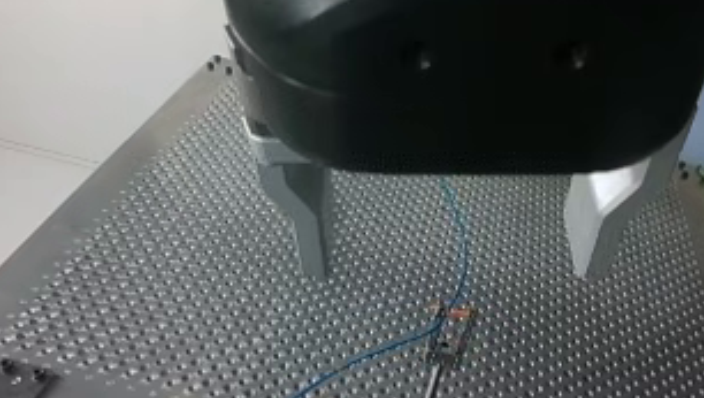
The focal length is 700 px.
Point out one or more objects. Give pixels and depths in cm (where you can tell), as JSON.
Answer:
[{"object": "clip", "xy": [447, 339], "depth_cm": 57.8}, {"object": "blue cable", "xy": [463, 233]}]

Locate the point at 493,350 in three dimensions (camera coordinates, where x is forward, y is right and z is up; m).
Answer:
(0.719, 0.148, -0.159)

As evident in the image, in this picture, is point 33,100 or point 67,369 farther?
point 33,100

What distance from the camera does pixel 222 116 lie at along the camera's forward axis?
3.396ft

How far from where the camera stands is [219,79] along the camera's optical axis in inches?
44.32

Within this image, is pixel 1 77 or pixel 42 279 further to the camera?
pixel 1 77

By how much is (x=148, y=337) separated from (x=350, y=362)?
197 mm

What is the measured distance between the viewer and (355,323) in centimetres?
73.1

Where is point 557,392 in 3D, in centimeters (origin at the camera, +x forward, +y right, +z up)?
(68.3, 20.7, -19.4)

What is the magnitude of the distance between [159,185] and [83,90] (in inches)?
44.99

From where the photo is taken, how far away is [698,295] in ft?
2.727

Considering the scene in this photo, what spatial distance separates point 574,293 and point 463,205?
194 millimetres

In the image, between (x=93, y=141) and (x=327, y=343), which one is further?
(x=93, y=141)

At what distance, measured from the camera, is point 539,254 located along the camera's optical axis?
861 mm

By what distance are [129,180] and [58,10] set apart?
3.530 ft

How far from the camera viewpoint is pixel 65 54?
1.841 metres

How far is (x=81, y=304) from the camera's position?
712mm

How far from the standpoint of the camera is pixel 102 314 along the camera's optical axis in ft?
2.308
